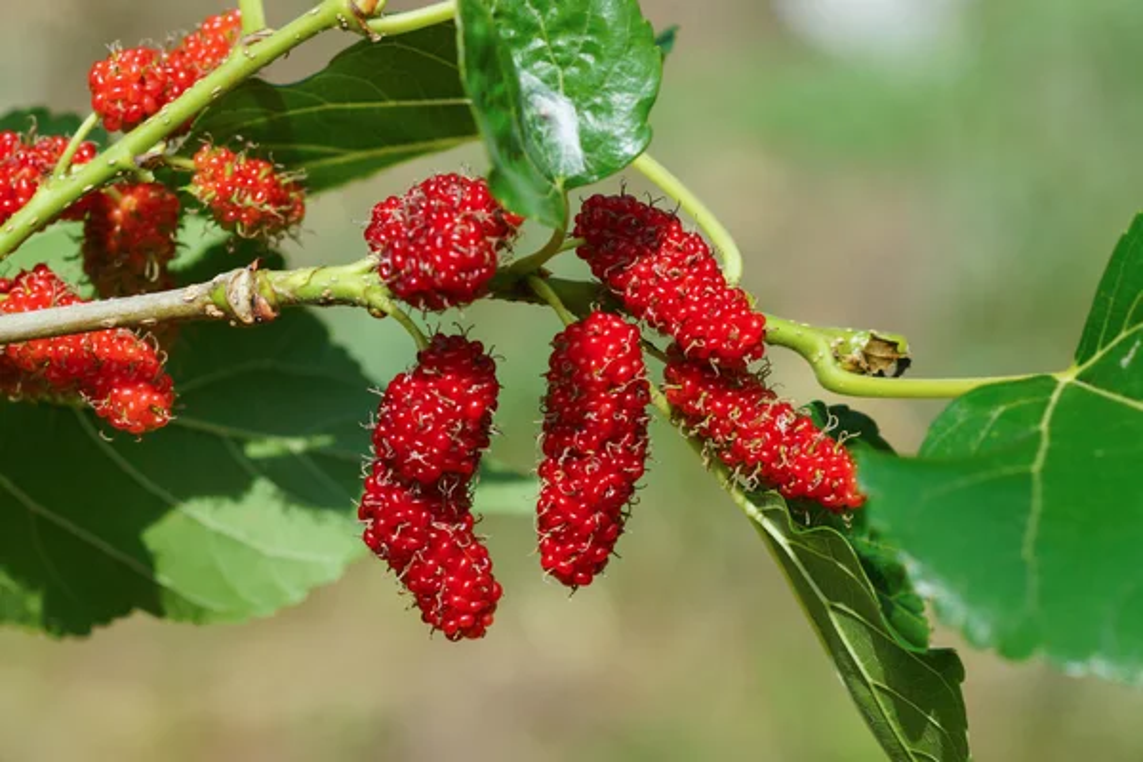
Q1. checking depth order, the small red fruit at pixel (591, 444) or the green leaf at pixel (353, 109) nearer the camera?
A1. Should be the small red fruit.

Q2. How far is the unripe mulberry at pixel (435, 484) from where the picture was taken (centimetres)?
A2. Roughly 16.2 cm from the viewpoint.

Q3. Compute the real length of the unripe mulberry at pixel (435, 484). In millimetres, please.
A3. I'd put the unripe mulberry at pixel (435, 484) at 27 mm.

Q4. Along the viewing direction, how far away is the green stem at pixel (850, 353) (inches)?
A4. About 6.6 in.

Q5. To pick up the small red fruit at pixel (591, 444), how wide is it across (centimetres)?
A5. About 0.9 cm.

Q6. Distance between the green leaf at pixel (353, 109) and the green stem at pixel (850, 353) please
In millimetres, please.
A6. Best guess: 57 mm.

